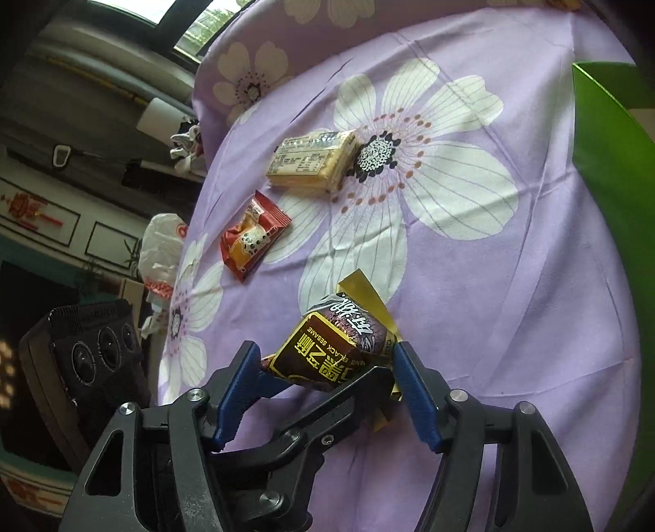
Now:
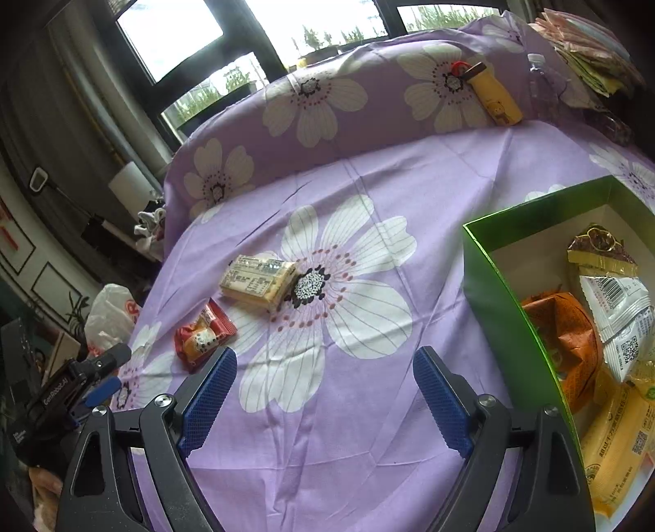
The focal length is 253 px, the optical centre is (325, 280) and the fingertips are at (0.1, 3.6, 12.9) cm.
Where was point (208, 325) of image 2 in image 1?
[256, 221]
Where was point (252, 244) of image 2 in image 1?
[299, 125]
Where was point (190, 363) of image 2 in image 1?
[239, 270]
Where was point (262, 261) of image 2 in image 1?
[313, 137]
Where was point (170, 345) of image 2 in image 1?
[218, 255]
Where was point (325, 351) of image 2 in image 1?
[407, 231]
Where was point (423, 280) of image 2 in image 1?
[522, 141]
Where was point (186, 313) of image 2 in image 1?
[232, 215]
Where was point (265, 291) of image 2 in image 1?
[320, 167]
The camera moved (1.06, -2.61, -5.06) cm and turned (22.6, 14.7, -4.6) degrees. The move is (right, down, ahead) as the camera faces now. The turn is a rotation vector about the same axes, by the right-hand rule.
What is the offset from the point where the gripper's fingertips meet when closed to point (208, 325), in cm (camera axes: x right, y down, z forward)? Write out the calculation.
In image 1: (256, 221)
Lens distortion: too large to triangulate
Depth ≈ 27.1 cm
Right of the camera ≈ -13.8 cm
Down from the camera ≈ 5.2 cm
Offset = (right, down, depth) - fingertips = (-13.8, 5.2, 27.1) - (0.1, 3.6, 12.9) = (-13.9, 1.6, 14.2) cm
Would the fingertips close on that exact spot? no
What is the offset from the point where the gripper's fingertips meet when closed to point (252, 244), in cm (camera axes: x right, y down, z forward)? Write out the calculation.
In image 1: (299, 125)
Lens distortion: too large to triangulate
Depth ≈ 34.1 cm
Right of the camera ≈ -10.3 cm
Down from the camera ≈ -5.1 cm
Offset = (right, down, depth) - fingertips = (-10.3, -5.1, 34.1) - (0.1, 3.6, 12.9) = (-10.4, -8.7, 21.2) cm
Would the fingertips close on that exact spot? no
